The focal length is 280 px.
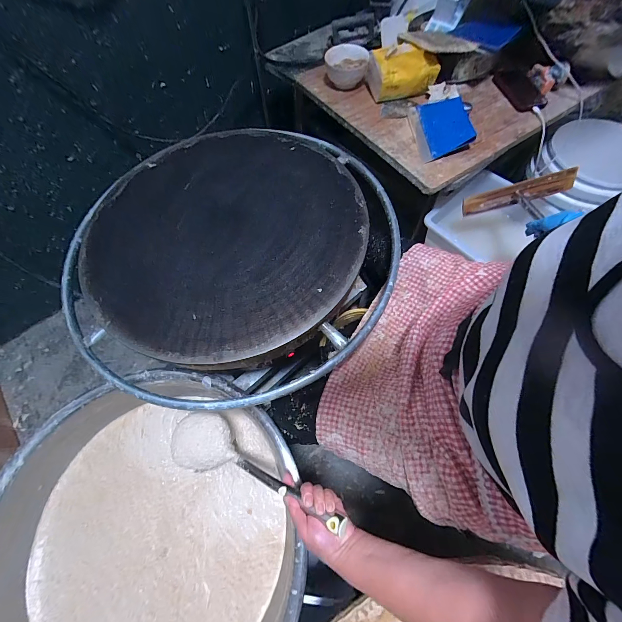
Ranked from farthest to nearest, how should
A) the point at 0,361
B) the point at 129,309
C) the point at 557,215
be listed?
the point at 0,361
the point at 557,215
the point at 129,309

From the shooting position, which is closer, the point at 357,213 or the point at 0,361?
the point at 357,213

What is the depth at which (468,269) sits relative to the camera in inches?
21.52

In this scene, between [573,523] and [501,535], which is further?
[501,535]

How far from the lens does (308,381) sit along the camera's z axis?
0.477 metres

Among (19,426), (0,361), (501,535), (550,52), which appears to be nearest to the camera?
(501,535)

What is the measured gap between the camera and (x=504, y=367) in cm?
25.3

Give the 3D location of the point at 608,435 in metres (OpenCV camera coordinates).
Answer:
(0.184, 0.077, 0.173)

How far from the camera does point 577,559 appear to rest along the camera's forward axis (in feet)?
0.575

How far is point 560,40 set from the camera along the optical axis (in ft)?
2.262

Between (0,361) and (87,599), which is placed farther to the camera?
(0,361)

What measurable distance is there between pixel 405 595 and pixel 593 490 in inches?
9.87

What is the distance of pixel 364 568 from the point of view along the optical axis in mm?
346

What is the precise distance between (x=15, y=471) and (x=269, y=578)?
53.4cm

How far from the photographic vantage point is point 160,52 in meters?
0.890

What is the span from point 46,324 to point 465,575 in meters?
1.487

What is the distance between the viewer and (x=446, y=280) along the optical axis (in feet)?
1.843

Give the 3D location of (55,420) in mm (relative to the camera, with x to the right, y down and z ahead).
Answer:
(-525, 225, 577)

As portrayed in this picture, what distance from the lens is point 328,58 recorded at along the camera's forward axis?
73.6 cm

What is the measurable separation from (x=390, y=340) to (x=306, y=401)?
8.75 inches

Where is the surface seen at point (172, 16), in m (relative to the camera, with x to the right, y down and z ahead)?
(-0.409, -0.873, 0.832)

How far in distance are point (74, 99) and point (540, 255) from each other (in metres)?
1.136

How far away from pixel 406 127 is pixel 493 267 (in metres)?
0.432
